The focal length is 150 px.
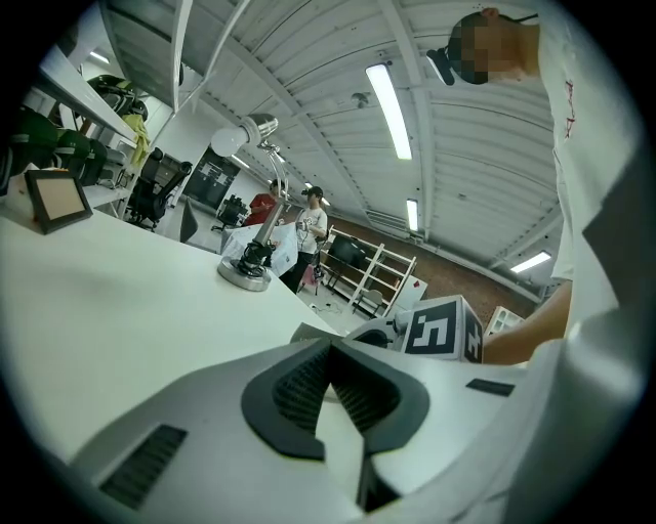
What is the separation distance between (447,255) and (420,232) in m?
1.002

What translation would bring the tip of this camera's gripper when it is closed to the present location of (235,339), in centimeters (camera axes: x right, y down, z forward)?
(-14.2, 6.3, 8.5)

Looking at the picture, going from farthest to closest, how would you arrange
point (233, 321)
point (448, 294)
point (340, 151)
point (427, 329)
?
point (448, 294)
point (340, 151)
point (233, 321)
point (427, 329)

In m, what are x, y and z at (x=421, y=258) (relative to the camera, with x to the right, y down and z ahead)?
(2.758, -0.064, 4.046)

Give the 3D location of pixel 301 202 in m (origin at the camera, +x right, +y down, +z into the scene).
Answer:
(-0.817, -1.971, 4.962)

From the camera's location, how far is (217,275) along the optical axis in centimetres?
33.2

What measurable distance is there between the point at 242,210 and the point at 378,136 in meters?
4.007

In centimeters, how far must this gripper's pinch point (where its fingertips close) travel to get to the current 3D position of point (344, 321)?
290.0

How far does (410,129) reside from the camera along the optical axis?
1494mm

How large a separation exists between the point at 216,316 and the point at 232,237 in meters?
1.337

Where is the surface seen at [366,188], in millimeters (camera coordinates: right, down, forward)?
(1018, -1825, 3637)

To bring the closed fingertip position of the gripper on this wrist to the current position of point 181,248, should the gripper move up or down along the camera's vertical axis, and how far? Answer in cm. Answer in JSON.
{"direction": "up", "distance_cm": 8.8}

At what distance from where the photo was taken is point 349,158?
109.18 inches

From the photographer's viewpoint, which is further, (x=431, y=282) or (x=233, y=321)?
(x=431, y=282)

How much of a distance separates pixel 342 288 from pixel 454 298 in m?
4.426

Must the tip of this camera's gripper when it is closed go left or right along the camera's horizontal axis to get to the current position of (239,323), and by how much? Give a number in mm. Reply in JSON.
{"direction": "left", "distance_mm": 155}

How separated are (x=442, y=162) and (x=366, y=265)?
3.135 meters

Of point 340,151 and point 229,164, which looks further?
point 229,164

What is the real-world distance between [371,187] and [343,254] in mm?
1975

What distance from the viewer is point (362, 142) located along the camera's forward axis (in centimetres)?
218.9

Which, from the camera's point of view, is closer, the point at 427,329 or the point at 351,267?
the point at 427,329

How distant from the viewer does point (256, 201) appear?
2.109 metres

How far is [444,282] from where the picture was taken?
11.912 ft

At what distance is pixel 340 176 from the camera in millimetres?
3294

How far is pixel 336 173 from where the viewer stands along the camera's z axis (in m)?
3.540

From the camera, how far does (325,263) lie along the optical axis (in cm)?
480.8

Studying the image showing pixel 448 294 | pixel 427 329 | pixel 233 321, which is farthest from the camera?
pixel 448 294
